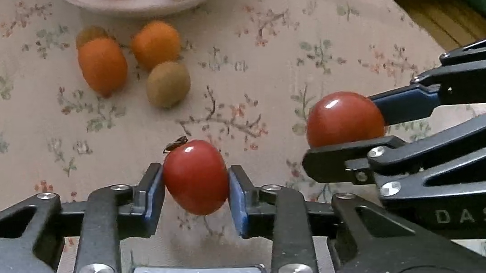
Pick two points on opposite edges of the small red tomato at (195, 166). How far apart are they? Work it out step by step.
Real size: about 3.3 cm
Endpoints: (195, 140), (195, 214)
Size in the image = 214 - 140 = 74 px
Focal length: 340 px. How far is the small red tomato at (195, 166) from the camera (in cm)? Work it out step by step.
Distance = focal length * real size / size in the image = 340 * 3.3 / 74 = 15.2 cm
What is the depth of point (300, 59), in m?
0.25
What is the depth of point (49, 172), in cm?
18.5
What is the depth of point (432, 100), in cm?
14.0
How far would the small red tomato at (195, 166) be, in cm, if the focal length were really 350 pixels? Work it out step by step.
Distance = focal length * real size / size in the image = 350 * 3.3 / 74 = 15.6 cm
